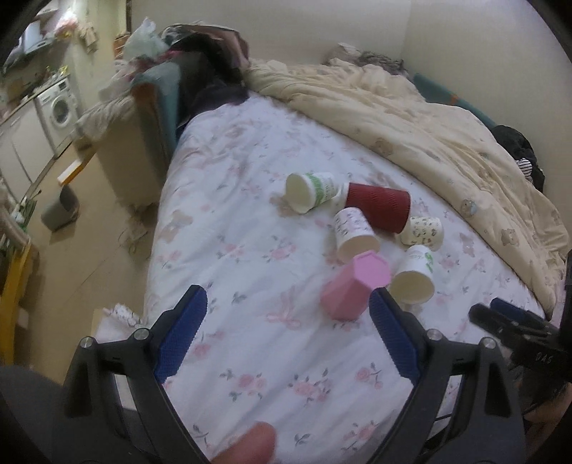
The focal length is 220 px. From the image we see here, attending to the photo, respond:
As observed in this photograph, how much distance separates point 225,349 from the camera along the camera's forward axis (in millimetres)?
223

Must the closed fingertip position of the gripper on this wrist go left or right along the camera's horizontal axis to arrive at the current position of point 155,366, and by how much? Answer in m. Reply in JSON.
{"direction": "left", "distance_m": 0.046}

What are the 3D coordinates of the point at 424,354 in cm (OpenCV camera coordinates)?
(4.9, 4.5, 5.8)

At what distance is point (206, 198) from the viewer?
37.1 centimetres

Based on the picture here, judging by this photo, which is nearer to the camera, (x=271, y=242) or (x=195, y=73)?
(x=271, y=242)

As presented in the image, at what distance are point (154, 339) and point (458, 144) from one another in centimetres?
90.5

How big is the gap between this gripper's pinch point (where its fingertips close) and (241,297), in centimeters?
16.7

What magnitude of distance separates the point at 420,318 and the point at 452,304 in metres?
0.087

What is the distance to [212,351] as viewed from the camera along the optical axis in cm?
21.5

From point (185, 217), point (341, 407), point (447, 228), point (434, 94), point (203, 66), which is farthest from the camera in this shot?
point (434, 94)

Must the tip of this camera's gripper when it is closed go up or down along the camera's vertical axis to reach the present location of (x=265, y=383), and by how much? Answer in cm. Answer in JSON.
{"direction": "down", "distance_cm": 14.3}

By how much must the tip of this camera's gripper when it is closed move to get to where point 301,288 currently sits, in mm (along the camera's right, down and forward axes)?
(21, 50, 173)

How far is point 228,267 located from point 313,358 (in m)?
0.171

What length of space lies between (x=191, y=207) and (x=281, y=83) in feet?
2.164

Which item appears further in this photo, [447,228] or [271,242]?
[447,228]

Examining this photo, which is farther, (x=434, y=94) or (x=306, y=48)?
(x=306, y=48)

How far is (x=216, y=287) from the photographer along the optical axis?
10.98 inches

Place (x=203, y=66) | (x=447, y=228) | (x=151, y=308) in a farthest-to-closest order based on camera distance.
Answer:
(x=203, y=66), (x=447, y=228), (x=151, y=308)

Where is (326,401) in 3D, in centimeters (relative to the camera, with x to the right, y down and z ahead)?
(4.7, 20.5, 19.9)

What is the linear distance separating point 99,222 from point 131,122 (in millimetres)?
708

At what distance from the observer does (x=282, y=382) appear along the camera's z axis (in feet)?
0.693

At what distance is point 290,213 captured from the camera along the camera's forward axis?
0.394 m

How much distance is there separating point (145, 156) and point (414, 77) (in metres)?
1.746

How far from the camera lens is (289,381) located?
0.703 feet

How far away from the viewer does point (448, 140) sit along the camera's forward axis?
1.946 feet

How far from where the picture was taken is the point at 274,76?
0.751m

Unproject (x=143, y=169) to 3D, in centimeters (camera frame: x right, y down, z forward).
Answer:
(-54.4, -22.5, 68.7)
